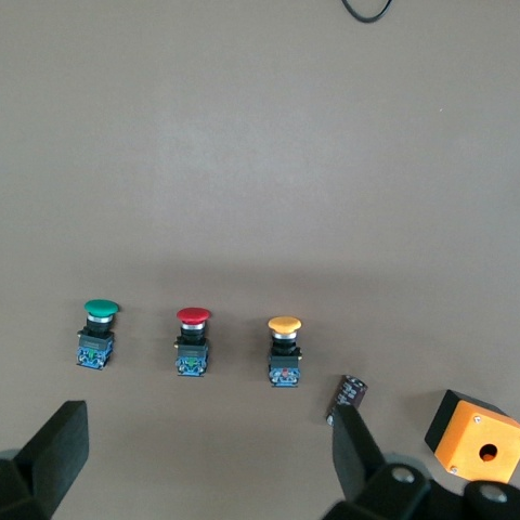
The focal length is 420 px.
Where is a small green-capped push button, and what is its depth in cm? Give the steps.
Pixel: (99, 308)
Edges: (85, 308), (118, 308)
Span in the image = 118 - 85 = 33 px
True span ≈ 3.8 cm
Depth = focal length × true span / span in the image = 420 × 3.8 / 33 = 48.4 cm
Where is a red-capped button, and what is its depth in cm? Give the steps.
Pixel: (192, 314)
Edges: (177, 316), (209, 316)
Span in the image = 209 - 177 = 32 px
True span ≈ 3.8 cm
Depth = focal length × true span / span in the image = 420 × 3.8 / 32 = 49.9 cm
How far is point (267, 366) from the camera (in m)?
0.526
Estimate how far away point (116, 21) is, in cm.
47.3
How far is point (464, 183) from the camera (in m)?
0.490
